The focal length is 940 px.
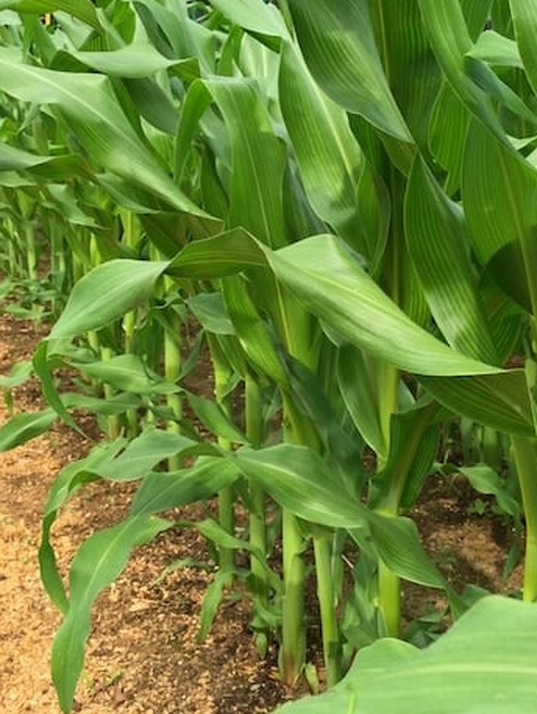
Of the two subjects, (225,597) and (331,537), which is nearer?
(331,537)

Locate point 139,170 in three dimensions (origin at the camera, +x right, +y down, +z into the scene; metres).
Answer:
(-0.13, -0.19, 0.96)

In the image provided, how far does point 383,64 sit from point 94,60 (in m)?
0.38

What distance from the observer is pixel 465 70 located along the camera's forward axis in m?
0.62

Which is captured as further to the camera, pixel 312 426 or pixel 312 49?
pixel 312 426

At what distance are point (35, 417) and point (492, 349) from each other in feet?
2.48

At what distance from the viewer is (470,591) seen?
0.88 metres

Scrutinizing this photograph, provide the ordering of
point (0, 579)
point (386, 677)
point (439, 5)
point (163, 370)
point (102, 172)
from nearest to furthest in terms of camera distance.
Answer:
point (386, 677)
point (439, 5)
point (102, 172)
point (0, 579)
point (163, 370)

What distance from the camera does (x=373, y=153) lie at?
0.73m

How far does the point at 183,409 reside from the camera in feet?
6.68

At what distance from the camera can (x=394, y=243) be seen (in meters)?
0.78

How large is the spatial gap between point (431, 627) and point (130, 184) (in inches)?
25.6

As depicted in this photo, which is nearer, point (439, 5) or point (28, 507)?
point (439, 5)

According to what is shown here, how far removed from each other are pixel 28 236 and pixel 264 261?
6.43 feet

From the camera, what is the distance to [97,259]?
1.82 meters

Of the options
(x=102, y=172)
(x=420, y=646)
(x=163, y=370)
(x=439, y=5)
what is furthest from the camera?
(x=163, y=370)

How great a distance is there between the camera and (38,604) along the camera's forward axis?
1464mm

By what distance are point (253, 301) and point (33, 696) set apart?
2.09 feet

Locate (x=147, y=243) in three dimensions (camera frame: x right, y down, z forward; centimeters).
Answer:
(-21, -20, 161)

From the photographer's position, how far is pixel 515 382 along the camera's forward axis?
590 millimetres

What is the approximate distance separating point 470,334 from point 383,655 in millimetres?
231

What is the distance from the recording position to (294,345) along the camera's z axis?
0.98 metres

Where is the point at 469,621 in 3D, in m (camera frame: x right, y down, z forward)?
(0.07, 0.10, 0.35)
